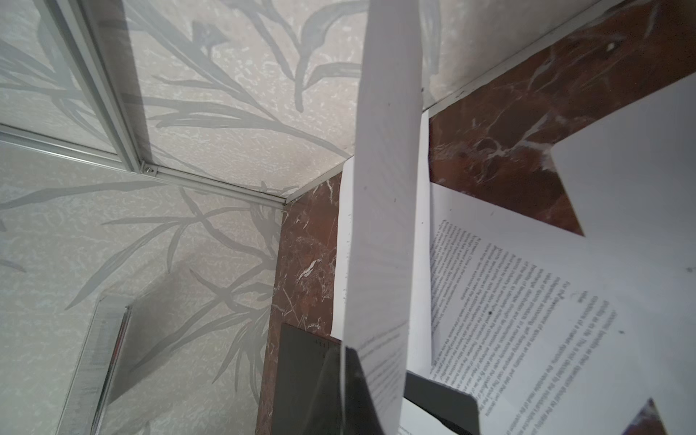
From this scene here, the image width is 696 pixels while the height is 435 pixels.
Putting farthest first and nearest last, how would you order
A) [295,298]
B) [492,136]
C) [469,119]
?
[295,298]
[469,119]
[492,136]

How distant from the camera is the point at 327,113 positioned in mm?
399

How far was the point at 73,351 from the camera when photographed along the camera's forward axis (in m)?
0.56

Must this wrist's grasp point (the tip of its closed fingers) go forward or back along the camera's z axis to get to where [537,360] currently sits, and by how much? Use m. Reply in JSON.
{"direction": "forward", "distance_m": 0.091}

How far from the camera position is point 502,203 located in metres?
0.23

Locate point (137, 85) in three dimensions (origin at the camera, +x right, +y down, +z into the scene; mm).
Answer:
(-310, -193, 377)

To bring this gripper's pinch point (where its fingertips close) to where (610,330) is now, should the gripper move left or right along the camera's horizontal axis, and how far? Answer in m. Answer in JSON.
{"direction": "right", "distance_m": 0.176}

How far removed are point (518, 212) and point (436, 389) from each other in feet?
0.58

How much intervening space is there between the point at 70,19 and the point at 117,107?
17.0 cm

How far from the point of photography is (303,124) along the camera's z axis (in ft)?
1.43

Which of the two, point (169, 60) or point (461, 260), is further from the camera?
point (169, 60)

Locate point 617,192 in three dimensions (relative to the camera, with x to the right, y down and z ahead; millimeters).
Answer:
(189, -17, 167)

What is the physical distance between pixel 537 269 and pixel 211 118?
1.668ft

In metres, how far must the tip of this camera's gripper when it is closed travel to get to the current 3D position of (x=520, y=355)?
0.18

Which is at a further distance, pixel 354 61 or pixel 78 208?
pixel 78 208

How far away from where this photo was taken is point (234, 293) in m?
0.74

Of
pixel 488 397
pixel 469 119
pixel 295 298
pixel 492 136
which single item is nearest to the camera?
pixel 488 397

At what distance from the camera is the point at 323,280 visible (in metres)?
0.49

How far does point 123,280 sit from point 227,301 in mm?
254

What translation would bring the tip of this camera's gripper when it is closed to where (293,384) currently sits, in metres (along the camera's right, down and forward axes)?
(-0.093, 0.270, 0.413)

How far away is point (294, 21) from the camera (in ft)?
0.86

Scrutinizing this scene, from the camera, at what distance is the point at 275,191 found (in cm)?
78.3

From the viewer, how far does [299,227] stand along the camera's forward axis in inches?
25.06

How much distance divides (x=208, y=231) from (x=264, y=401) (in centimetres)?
45.9

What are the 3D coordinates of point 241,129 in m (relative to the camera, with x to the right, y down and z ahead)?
(-0.187, -0.160, 0.468)

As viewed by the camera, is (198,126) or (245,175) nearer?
(198,126)

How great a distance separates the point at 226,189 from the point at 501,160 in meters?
0.71
